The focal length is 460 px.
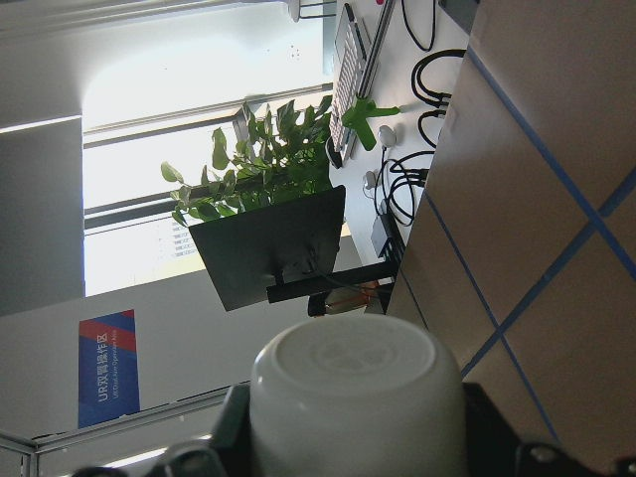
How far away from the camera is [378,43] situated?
0.759 m

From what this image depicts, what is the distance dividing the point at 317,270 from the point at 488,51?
2.598 feet

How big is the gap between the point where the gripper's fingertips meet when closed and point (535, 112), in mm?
361

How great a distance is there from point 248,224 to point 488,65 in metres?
0.563

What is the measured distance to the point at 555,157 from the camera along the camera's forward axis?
409mm

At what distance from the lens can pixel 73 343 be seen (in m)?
2.461

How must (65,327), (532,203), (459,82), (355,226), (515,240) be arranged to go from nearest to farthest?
(532,203), (515,240), (459,82), (355,226), (65,327)

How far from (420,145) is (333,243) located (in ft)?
1.102

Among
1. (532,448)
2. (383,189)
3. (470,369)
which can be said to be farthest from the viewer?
(383,189)

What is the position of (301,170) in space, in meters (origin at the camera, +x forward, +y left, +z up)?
(2.952, 0.118, 0.435)

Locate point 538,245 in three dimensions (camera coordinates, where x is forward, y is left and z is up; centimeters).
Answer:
(46.0, -21.7, -0.7)

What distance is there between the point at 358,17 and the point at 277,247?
1.764ft

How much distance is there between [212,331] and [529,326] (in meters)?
2.204

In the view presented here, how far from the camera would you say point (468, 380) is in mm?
705

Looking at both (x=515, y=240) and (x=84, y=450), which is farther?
(x=84, y=450)

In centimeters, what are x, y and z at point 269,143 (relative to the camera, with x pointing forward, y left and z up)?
(308.5, 33.6, 63.4)

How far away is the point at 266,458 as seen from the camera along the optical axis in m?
0.116

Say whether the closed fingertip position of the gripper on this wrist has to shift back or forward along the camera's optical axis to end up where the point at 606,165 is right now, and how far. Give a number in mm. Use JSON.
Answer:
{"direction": "forward", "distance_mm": 194}

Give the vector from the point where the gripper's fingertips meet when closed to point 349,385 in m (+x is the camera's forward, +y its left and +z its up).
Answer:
(-0.047, 0.005, 0.022)

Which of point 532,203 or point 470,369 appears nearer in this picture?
point 532,203

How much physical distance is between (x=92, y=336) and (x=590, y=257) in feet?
8.526

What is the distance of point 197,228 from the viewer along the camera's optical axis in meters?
0.871

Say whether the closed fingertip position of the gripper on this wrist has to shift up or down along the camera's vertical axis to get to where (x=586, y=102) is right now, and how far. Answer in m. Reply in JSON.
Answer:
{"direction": "up", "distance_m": 0.163}

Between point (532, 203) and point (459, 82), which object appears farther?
point (459, 82)

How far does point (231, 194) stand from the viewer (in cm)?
298.2

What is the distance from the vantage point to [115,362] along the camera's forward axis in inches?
94.81

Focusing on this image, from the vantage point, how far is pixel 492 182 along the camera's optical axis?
512 mm
